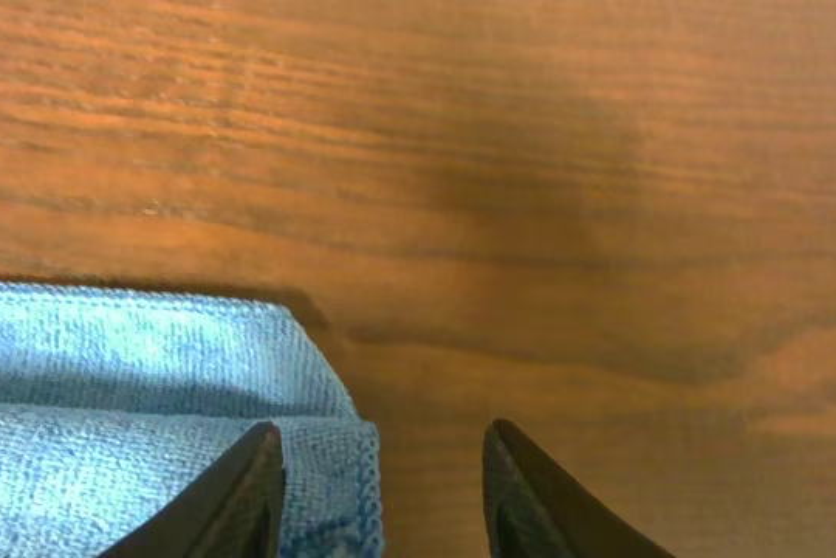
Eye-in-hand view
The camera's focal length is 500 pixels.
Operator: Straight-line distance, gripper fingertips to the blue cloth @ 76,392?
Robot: 3.2 in.
